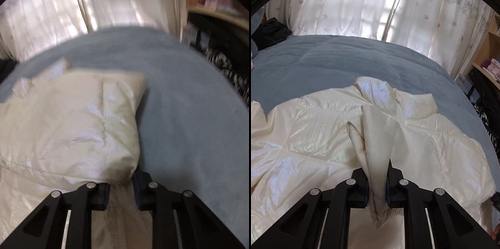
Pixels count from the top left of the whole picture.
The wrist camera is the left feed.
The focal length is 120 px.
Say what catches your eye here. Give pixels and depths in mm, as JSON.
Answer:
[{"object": "jacket", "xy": [75, 122], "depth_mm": 114}]

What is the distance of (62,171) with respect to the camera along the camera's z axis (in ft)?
0.303

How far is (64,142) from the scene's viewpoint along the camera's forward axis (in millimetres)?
105

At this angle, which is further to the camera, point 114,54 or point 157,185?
point 114,54

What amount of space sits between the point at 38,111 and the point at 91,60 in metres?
0.266

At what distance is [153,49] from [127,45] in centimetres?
10.1

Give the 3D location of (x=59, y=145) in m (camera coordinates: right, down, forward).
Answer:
(-0.065, 0.021, 0.104)

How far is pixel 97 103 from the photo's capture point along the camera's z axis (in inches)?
4.91

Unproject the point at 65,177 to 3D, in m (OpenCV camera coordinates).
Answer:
(-0.055, 0.048, 0.091)

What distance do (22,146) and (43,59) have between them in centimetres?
64.0

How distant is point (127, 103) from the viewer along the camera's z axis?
0.130 m

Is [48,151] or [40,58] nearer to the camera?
[48,151]

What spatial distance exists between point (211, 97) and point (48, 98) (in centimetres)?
28.7

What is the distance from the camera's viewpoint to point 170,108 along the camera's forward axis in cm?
17.4

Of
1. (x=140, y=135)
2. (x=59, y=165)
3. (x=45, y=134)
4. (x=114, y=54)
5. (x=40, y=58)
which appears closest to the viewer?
(x=59, y=165)

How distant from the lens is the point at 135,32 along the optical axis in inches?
20.40

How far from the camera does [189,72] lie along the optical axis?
0.234m

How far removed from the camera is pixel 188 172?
11.6cm
